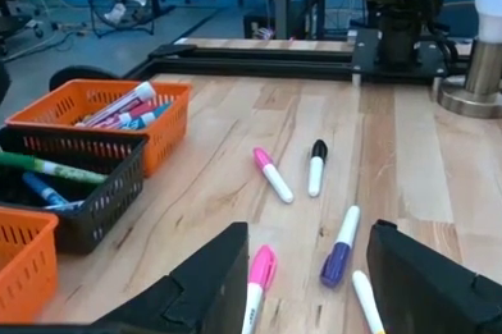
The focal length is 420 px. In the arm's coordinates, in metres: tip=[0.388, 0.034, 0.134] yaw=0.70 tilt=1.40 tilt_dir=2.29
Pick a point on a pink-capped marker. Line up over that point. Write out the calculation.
Pink-capped marker: at (263, 269)
Where the gripper would land: below the image
Offset right in the image ≈ -0.029 m
Offset up in the image ≈ 0.126 m
Image right, in the arm's axes = (cos(yaw), sin(yaw)) = (cos(0.70), sin(0.70)) = (0.765, 0.644)
Image up, in the arm's axes = (-sin(yaw), cos(yaw)) = (-0.644, 0.765)
Move = offset right × image right + offset up × image up = -0.029 × (0.765, 0.644) + 0.126 × (-0.644, 0.765) = (-0.103, 0.078) m
Target = tip + move = (0.388, 0.034) + (-0.103, 0.078) = (0.285, 0.112) m
Distance to move = √((-0.103)² + 0.078²) = 0.129 m
Lined up to begin with (within 0.02 m)? 0.129 ≥ 0.02, so no
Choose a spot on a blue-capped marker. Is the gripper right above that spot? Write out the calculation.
Blue-capped marker: at (342, 248)
Where the gripper would land: below the image
Offset right in the image ≈ 0.028 m
Offset up in the image ≈ 0.141 m
Image right, in the arm's axes = (cos(yaw), sin(yaw)) = (cos(0.70), sin(0.70)) = (0.765, 0.644)
Image up, in the arm's axes = (-sin(yaw), cos(yaw)) = (-0.644, 0.765)
Move = offset right × image right + offset up × image up = 0.028 × (0.765, 0.644) + 0.141 × (-0.644, 0.765) = (-0.069, 0.126) m
Target = tip + move = (0.388, 0.034) + (-0.069, 0.126) = (0.319, 0.160) m
Distance to move = √((-0.069)² + 0.126²) = 0.144 m
Lined up (within 0.02 m)? 0.144 ≥ 0.02, so no
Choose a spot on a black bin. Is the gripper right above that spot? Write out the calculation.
Black bin: at (106, 154)
Where the gripper would land: below the image
Offset right in the image ≈ -0.169 m
Offset up in the image ≈ 0.245 m
Image right, in the arm's axes = (cos(yaw), sin(yaw)) = (cos(0.70), sin(0.70)) = (0.765, 0.644)
Image up, in the arm's axes = (-sin(yaw), cos(yaw)) = (-0.644, 0.765)
Move = offset right × image right + offset up × image up = -0.169 × (0.765, 0.644) + 0.245 × (-0.644, 0.765) = (-0.287, 0.079) m
Target = tip + move = (0.388, 0.034) + (-0.287, 0.079) = (0.101, 0.113) m
Distance to move = √((-0.287)² + 0.079²) = 0.298 m
Lined up (within 0.02 m)? 0.298 ≥ 0.02, so no
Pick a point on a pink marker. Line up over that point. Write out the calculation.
Pink marker: at (260, 155)
Where the gripper would land: below the image
Offset right in the image ≈ -0.034 m
Offset up in the image ≈ 0.275 m
Image right, in the arm's axes = (cos(yaw), sin(yaw)) = (cos(0.70), sin(0.70)) = (0.765, 0.644)
Image up, in the arm's axes = (-sin(yaw), cos(yaw)) = (-0.644, 0.765)
Move = offset right × image right + offset up × image up = -0.034 × (0.765, 0.644) + 0.275 × (-0.644, 0.765) = (-0.203, 0.188) m
Target = tip + move = (0.388, 0.034) + (-0.203, 0.188) = (0.185, 0.222) m
Distance to move = √((-0.203)² + 0.188²) = 0.277 m
Lined up to begin with (within 0.02 m)? 0.277 ≥ 0.02, so no
